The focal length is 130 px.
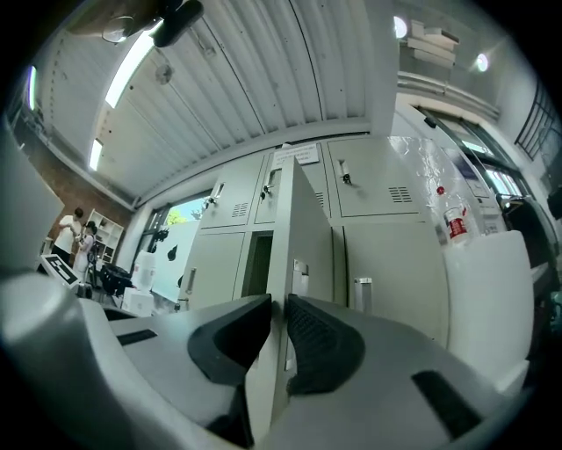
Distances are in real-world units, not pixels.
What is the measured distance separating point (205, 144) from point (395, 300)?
2.40 m

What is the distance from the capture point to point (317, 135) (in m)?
1.31

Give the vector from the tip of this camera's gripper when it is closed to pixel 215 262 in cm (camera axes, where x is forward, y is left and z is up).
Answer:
(34.6, 23.1, -7.1)

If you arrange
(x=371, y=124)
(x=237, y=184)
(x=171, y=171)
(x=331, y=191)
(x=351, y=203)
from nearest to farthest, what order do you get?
1. (x=351, y=203)
2. (x=331, y=191)
3. (x=237, y=184)
4. (x=371, y=124)
5. (x=171, y=171)

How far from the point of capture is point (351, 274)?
298 millimetres

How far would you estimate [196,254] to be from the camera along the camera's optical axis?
0.50 metres

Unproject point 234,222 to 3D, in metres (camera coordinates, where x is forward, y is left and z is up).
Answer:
(0.505, 0.178, 0.023)

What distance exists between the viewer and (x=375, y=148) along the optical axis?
0.45m

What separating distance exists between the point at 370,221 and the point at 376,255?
10.1 cm

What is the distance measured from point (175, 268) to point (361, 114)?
3157 mm

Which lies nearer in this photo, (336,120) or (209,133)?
(336,120)

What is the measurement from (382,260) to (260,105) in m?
1.79

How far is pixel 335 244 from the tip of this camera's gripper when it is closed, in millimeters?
287

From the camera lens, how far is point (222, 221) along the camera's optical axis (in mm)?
535

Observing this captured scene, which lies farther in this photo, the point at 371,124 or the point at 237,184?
the point at 371,124

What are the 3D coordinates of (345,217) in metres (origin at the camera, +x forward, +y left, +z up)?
(0.370, -0.194, 0.033)

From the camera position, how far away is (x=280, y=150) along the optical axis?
0.63 m

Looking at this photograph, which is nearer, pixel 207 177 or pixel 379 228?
pixel 379 228

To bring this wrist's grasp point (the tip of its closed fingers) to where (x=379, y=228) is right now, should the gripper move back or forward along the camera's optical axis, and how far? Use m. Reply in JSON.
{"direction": "forward", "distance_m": 0.215}

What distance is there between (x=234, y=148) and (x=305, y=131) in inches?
37.88

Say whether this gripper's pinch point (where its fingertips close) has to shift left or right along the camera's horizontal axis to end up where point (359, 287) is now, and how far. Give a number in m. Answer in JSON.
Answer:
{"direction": "right", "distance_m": 0.199}

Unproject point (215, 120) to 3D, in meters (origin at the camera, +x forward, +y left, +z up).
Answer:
(1.311, 0.819, 1.366)

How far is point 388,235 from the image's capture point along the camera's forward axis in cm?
30.5

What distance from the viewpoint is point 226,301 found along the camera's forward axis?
373 millimetres

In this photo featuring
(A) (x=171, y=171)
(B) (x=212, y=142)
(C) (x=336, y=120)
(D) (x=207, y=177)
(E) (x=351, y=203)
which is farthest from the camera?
(A) (x=171, y=171)

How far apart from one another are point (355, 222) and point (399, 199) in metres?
0.18

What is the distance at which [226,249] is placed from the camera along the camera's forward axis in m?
0.46
